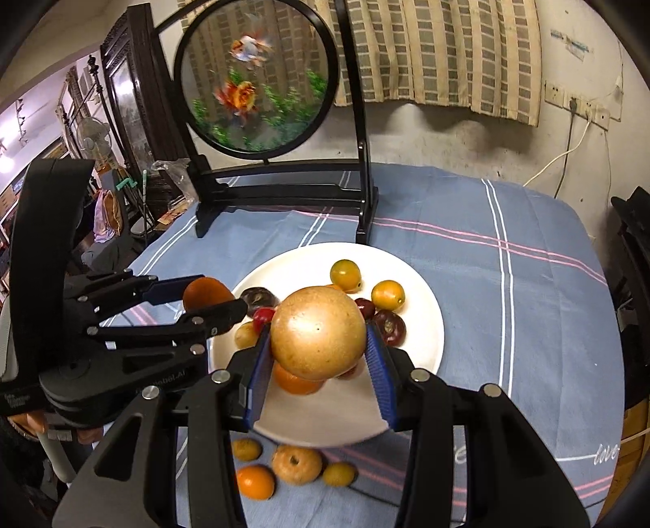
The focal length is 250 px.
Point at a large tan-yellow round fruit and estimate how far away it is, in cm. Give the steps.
Pixel: (317, 325)
Endpoints: (270, 333), (365, 333)
Apparent size = 365 - 270 = 95 px
Physical size ≈ 4.2 cm
Distance = focal length × physical size / apparent size = 250 × 4.2 / 95 = 11.1 cm
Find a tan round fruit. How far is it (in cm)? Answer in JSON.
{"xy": [299, 466], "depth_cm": 16.5}
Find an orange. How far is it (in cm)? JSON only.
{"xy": [204, 292], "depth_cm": 15.9}
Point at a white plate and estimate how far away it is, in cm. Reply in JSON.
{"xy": [341, 415], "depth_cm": 20.8}
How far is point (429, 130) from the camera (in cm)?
79.4
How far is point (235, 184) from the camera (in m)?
0.600
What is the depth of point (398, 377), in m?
0.075
